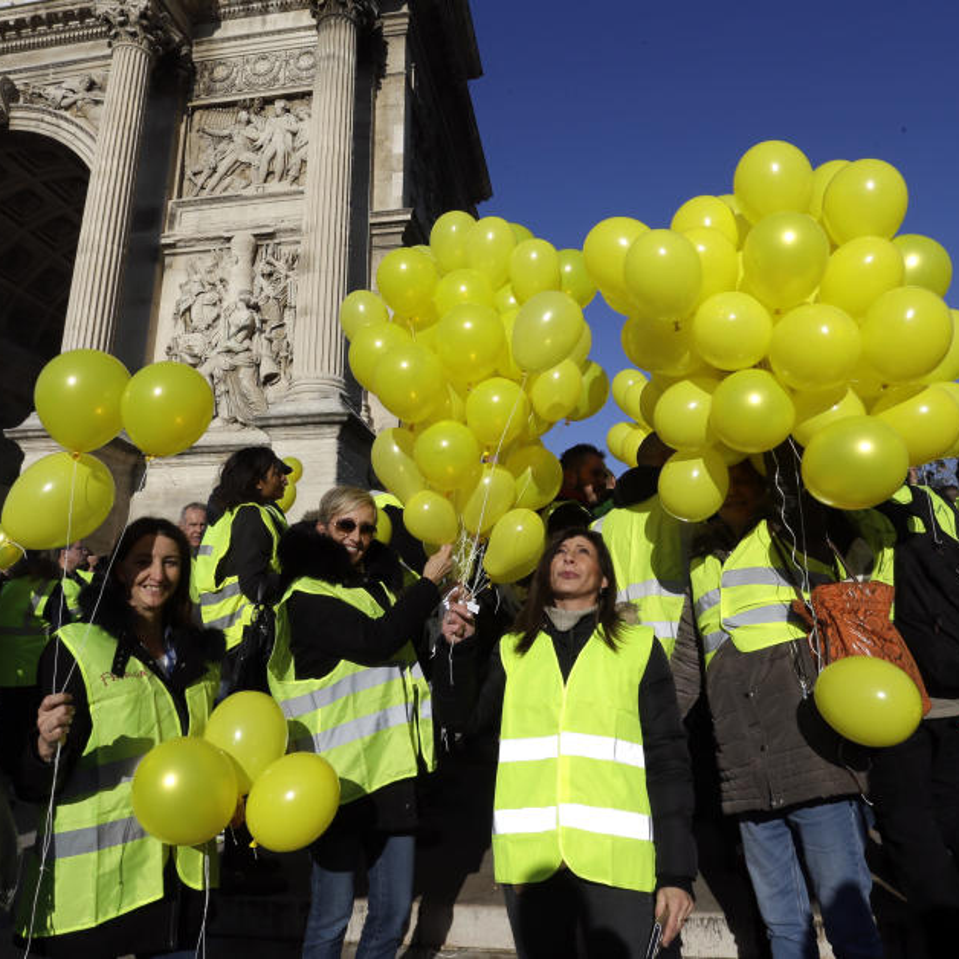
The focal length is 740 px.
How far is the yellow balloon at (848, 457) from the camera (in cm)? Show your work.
Endpoints: (801, 462), (909, 462)
Real size ≈ 31.7 cm
Size in pixels = 909 − 801 = 108 px
Depth = focal length × real size / size in pixels = 740 × 31.7 / 108 = 217.2 cm
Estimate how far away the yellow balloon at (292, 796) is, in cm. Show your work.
Endpoints: (292, 753), (292, 852)
Real size ≈ 27.1 cm
Size in pixels = 852 − 753 = 99 px
Depth = focal length × real size / size in pixels = 740 × 27.1 / 99 = 202.6 cm
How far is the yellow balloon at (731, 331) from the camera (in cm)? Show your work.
Endpoints: (689, 331), (773, 331)
Real size ≈ 27.7 cm
Size in pixels = 773 − 689 = 84 px
Depth = focal length × real size / size in pixels = 740 × 27.7 / 84 = 244.0 cm
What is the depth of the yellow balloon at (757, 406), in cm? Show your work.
Endpoints: (709, 412), (796, 412)
Real size ≈ 27.2 cm
Size in pixels = 796 − 709 = 87 px
Depth = focal length × real size / size in pixels = 740 × 27.2 / 87 = 231.4 cm
